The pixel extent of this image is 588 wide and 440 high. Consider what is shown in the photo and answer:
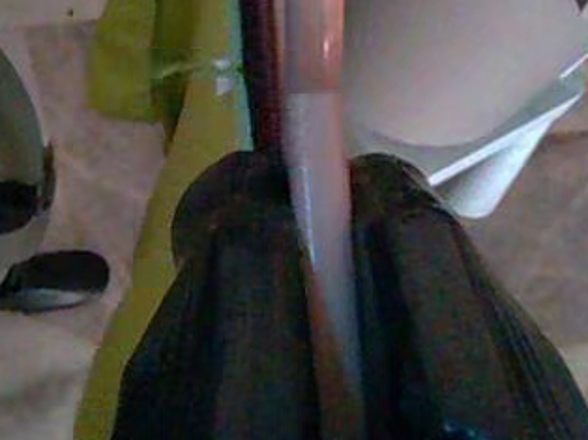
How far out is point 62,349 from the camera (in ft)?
2.861

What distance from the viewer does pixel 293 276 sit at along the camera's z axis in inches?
2.77

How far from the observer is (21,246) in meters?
0.625

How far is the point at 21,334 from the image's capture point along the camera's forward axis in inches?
34.13

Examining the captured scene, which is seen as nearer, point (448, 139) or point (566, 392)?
point (566, 392)

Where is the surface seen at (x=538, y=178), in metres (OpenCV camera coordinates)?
(0.346, -0.061, 1.094)

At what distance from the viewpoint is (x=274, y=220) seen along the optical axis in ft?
0.244

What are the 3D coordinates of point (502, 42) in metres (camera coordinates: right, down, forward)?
(0.158, -0.136, 0.572)

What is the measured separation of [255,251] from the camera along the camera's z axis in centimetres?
7.0

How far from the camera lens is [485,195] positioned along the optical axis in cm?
100.6

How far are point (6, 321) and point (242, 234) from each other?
86.8 cm

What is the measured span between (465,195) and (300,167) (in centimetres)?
96.2

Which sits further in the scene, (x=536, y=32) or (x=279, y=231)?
(x=536, y=32)

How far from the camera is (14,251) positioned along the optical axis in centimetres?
62.5

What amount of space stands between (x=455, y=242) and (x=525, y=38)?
0.531 metres

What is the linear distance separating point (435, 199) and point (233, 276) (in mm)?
25

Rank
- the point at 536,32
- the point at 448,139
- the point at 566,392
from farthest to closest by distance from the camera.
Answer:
the point at 448,139 > the point at 536,32 > the point at 566,392

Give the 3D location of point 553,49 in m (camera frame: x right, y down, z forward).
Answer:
(0.199, -0.132, 0.581)

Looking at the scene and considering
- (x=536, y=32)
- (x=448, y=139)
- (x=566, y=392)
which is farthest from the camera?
(x=448, y=139)

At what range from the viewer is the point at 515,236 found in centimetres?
105.1

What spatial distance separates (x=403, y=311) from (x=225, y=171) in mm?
29

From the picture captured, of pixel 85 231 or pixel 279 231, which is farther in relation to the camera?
pixel 85 231
